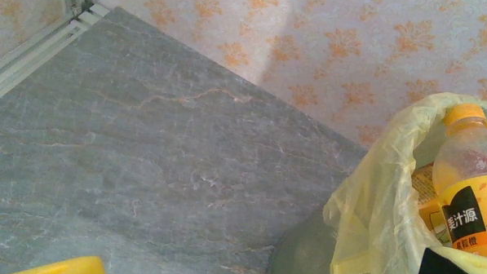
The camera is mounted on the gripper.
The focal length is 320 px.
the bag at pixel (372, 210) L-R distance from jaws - Right 7 cm.
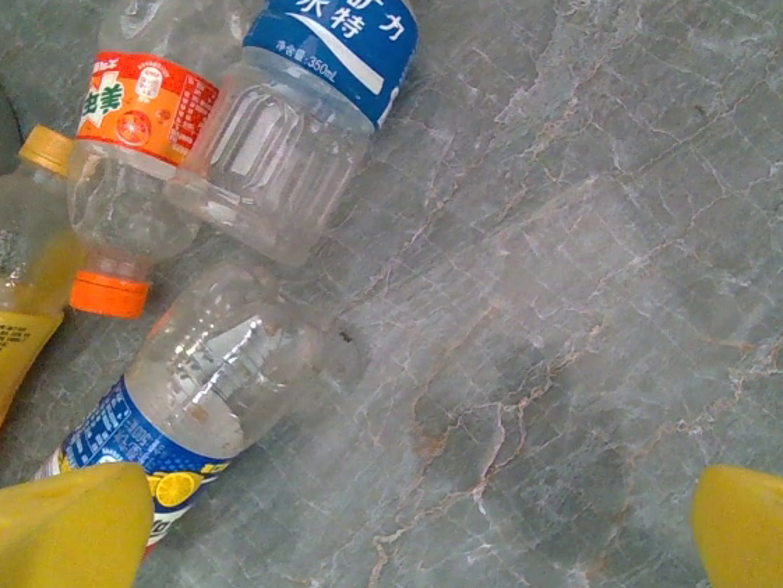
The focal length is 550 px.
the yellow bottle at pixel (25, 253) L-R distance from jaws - Left 18 cm.
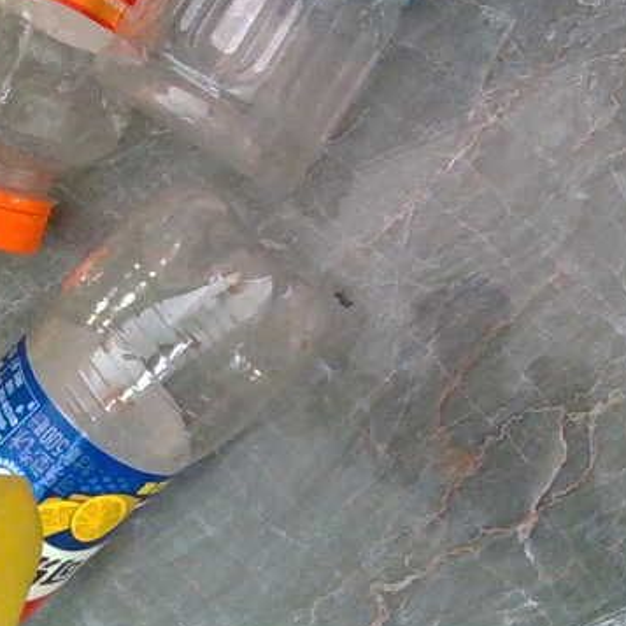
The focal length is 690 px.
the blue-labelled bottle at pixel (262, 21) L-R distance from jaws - Left 3 cm.
